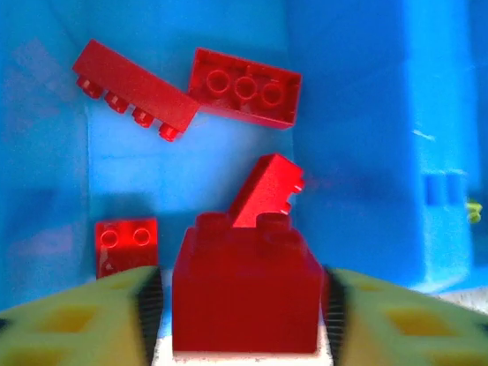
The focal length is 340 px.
Q: how far in front of the tool tip is the blue tray near column 416, row 132, along the approach
Measure in millimeters. Number only.
A: 48
Q: Q: lateral offset of the blue tray near column 416, row 132 from the end effector's fingertips. Measure in millimeters. Number only. Use signs: + is left.
A: -63
Q: How far vertically does the blue tray near column 416, row 132 sit from the gripper's forward line, in the gripper's own frame (millimeters)? Number only. Count up as positive.
A: 25
